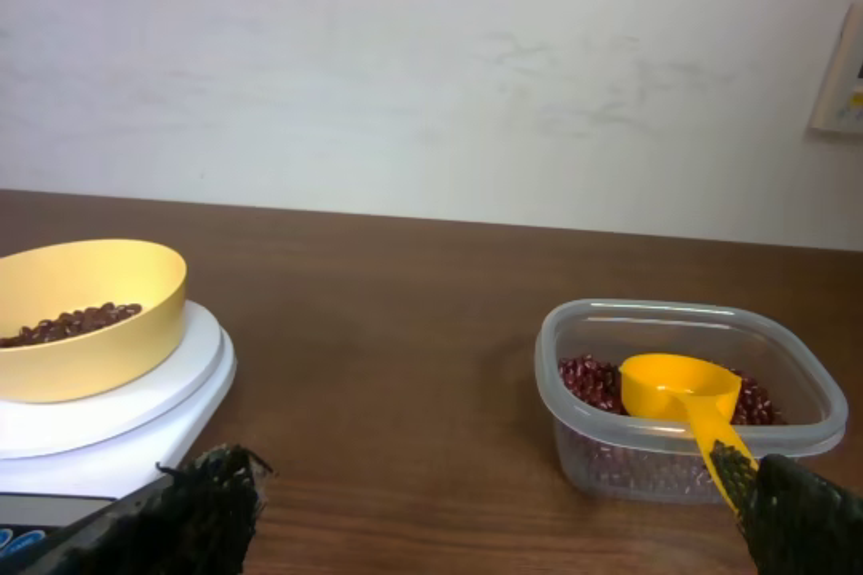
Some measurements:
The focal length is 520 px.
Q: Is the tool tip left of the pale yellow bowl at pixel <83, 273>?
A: no
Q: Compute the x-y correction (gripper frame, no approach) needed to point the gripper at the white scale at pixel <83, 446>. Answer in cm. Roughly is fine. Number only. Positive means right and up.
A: [-22, -11]
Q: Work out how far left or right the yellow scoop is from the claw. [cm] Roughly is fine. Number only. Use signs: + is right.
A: 12
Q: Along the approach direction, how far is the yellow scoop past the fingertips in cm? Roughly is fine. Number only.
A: 19
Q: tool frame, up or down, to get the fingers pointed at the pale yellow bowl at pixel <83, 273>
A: down
